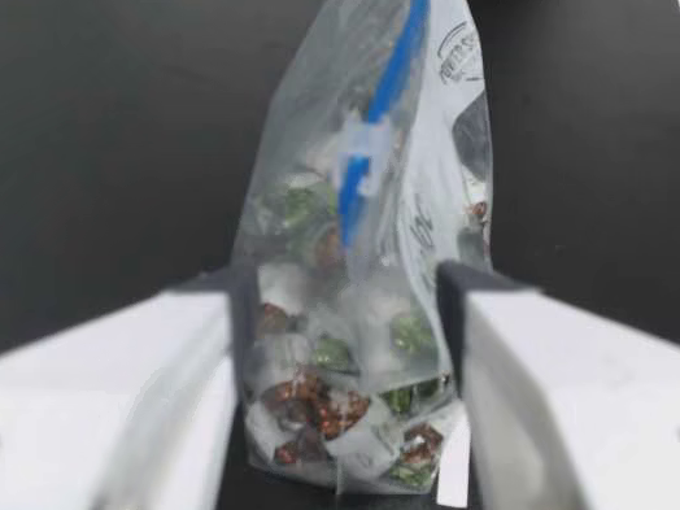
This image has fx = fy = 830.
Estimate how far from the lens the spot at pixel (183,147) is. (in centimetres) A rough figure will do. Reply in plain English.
Looks like 31 centimeters.
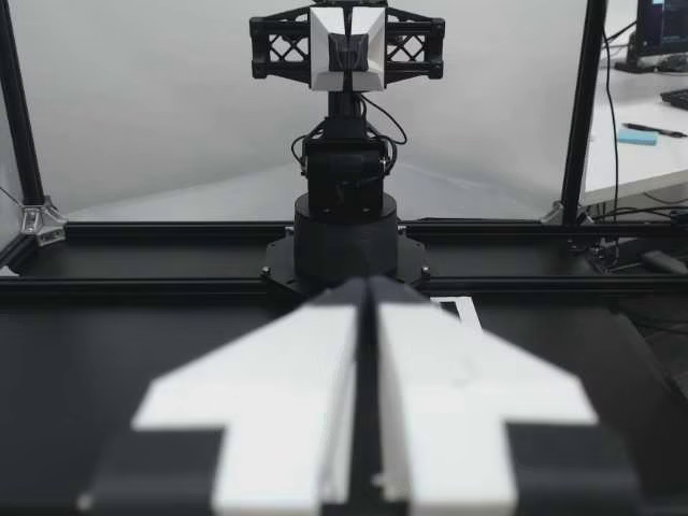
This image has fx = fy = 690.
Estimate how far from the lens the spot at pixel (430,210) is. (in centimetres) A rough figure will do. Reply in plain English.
Looks like 94 centimeters.
